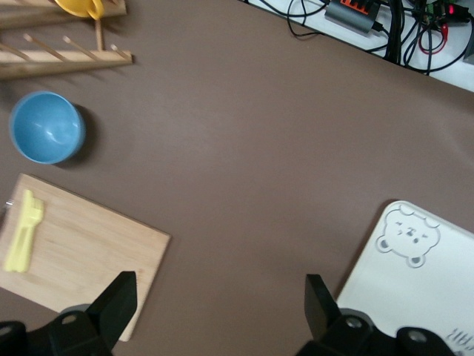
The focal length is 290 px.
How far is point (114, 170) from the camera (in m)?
0.59
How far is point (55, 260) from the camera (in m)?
0.59
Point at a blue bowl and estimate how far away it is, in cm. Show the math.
Position in the image: (47, 125)
Opposite edges: (19, 101), (72, 154)
Apparent size = √((72 − 19)² + (154 − 101)²) = 75 px
Physical size ≈ 13.7 cm
Distance = focal length × physical size ÷ apparent size = 290 × 13.7 ÷ 75 = 53.0 cm
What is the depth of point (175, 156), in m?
0.58
